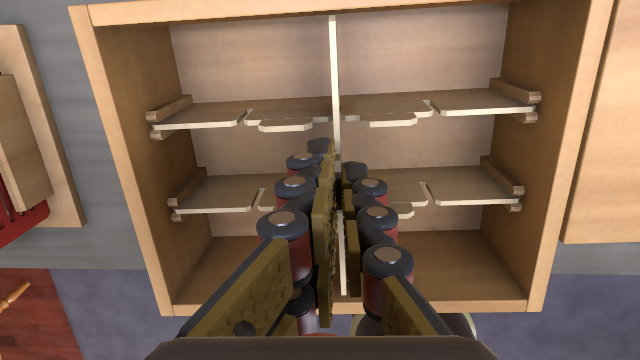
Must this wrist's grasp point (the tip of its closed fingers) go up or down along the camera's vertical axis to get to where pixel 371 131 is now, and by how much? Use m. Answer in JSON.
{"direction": "up", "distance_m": 0.040}

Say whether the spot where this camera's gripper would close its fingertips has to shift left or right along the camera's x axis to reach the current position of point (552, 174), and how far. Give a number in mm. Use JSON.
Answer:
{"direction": "right", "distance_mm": 105}

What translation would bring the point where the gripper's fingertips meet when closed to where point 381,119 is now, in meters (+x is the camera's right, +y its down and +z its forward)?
(0.022, -0.037, 0.013)

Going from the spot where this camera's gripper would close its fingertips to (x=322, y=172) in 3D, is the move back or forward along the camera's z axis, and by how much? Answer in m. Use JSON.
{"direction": "back", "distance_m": 0.034}

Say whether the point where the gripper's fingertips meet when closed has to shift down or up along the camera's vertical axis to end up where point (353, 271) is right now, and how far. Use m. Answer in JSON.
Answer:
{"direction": "down", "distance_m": 0.022}

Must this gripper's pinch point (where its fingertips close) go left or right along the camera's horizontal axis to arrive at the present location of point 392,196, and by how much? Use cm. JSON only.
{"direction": "right", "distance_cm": 3.5}

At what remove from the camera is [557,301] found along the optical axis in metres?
1.26

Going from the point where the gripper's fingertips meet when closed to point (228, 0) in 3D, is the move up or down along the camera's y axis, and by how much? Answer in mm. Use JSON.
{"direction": "up", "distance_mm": 81}

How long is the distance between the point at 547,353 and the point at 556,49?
1.57m

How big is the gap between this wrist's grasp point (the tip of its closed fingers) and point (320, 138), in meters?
0.03

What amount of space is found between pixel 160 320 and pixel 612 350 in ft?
5.57

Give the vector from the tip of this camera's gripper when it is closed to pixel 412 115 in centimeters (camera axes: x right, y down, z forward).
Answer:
(3.9, -3.9, 1.6)

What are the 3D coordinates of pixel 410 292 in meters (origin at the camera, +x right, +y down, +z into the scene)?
(0.023, 0.028, 0.091)

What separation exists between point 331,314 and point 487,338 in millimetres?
1474

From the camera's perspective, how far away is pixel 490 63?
0.753 ft

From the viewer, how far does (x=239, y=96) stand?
24.6cm

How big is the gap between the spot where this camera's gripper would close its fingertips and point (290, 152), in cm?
9.9

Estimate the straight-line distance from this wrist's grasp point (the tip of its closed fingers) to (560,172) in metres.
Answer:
0.11

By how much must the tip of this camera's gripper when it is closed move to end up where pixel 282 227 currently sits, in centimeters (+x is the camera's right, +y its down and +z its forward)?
(-1.9, 0.6, -7.1)

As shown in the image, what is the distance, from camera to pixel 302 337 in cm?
3.3
